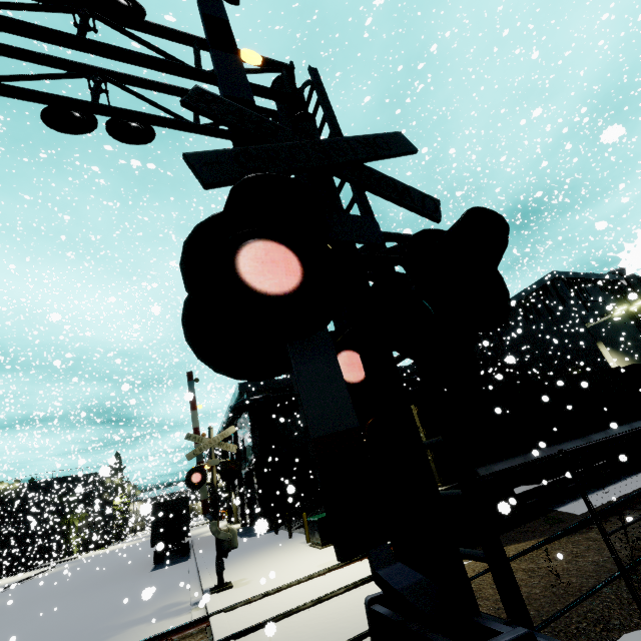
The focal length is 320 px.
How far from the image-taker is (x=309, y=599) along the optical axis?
25.1 ft

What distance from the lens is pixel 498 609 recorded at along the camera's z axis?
5098mm

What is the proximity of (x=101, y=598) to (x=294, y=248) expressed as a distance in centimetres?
2154

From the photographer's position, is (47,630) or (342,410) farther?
(47,630)

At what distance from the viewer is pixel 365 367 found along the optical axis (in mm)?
1719

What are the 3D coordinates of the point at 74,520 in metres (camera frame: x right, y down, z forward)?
(-40.42, 32.85, 52.69)

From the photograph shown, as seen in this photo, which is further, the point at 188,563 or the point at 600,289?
the point at 600,289

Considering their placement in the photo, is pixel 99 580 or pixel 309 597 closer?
pixel 309 597

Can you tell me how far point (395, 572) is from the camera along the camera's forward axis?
1.25m

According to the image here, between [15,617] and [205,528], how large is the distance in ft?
90.0

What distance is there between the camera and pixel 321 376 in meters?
1.57

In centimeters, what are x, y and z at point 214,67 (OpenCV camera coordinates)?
(-86, -205, 260)

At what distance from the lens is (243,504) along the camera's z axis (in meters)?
31.0

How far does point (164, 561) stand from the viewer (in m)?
22.2

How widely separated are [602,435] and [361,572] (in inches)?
434

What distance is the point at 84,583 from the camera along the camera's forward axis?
21062 mm

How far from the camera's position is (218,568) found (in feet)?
34.3

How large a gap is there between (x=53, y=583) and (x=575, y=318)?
50189 mm

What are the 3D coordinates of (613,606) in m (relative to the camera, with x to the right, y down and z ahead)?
(4.05, 3.95, 4.43)

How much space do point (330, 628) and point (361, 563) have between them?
13.3 feet

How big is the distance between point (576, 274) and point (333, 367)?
4160 centimetres

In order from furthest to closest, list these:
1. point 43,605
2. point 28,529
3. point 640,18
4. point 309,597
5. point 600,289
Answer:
point 28,529 → point 600,289 → point 43,605 → point 640,18 → point 309,597

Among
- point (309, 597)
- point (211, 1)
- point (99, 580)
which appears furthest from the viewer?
point (99, 580)
